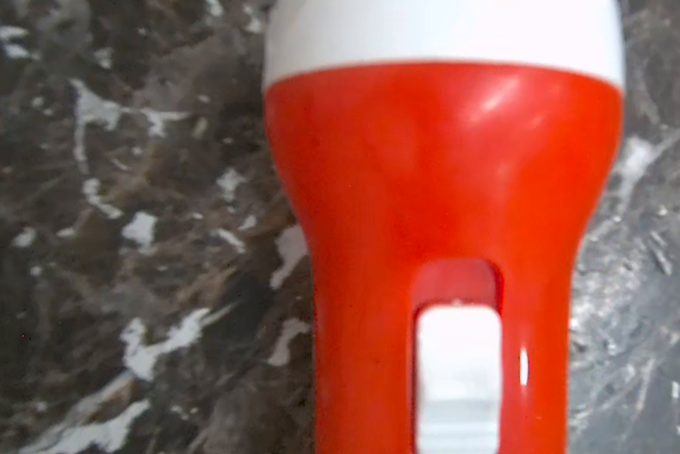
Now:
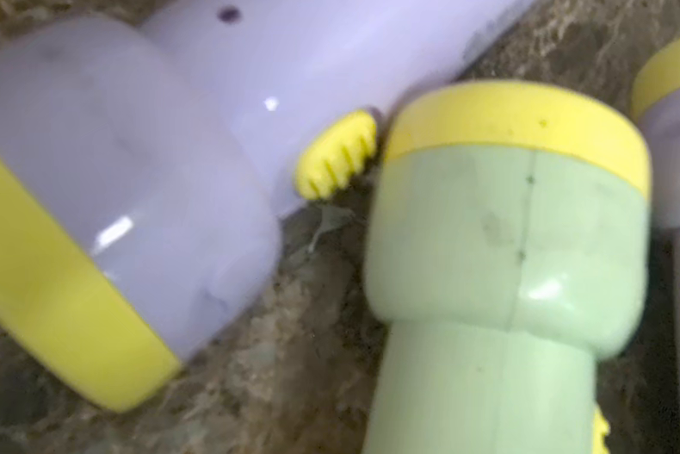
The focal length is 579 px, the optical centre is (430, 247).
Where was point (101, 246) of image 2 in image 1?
out of view
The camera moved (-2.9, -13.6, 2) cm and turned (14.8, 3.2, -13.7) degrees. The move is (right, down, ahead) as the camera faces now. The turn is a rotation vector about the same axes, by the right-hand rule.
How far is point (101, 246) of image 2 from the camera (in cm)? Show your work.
Match in image 1: out of view, so can't triangulate
Estimated depth ≈ 6.5 cm
